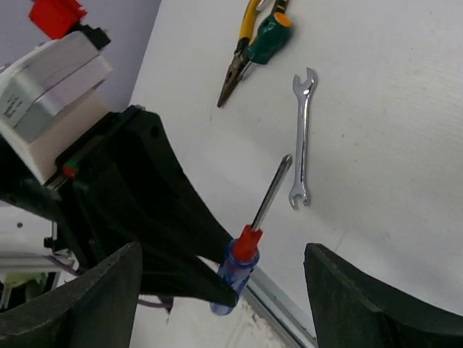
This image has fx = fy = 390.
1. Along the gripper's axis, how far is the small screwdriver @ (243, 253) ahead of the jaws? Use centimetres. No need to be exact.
4
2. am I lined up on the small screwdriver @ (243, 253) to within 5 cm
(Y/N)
N.
